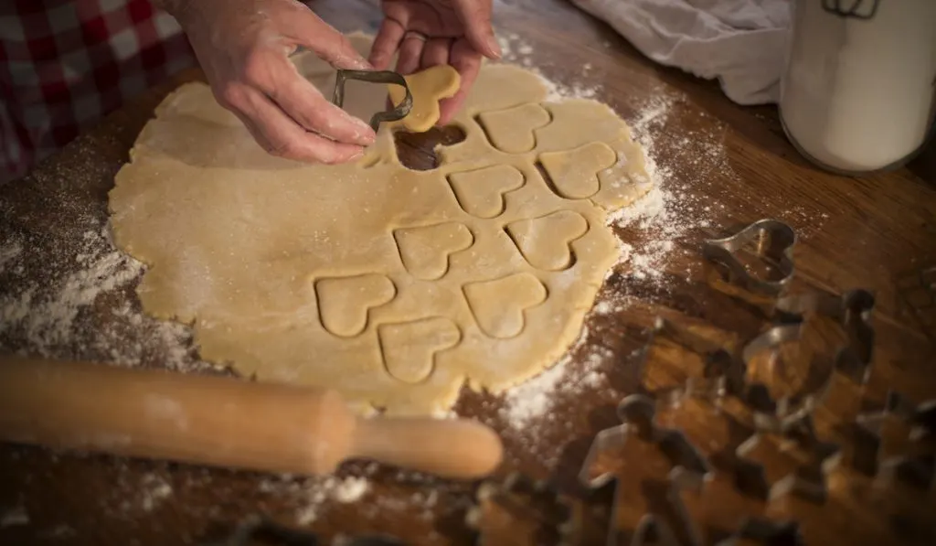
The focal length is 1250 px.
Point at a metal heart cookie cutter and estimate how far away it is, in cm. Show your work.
Location: (767, 247)
Opposite edges: (702, 251), (790, 254)
Size in pixels = √((790 − 702)² + (254 − 251)²) = 88 px
Real size ≈ 6.2 cm
Distance from the camera = focal length × real size ÷ size in pixels = 1250 × 6.2 ÷ 88 = 88.1 cm
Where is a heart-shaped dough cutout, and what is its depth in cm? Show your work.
Location: (504, 303)
Opposite edges: (474, 315), (545, 286)
Size in pixels = √((545 − 474)² + (315 − 286)²) = 77 px
Real size ≈ 5.1 cm
Distance from the camera = focal length × real size ÷ size in pixels = 1250 × 5.1 ÷ 77 = 82.8 cm
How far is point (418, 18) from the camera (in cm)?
102.5
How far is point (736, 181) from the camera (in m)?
0.944
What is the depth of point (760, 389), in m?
0.785
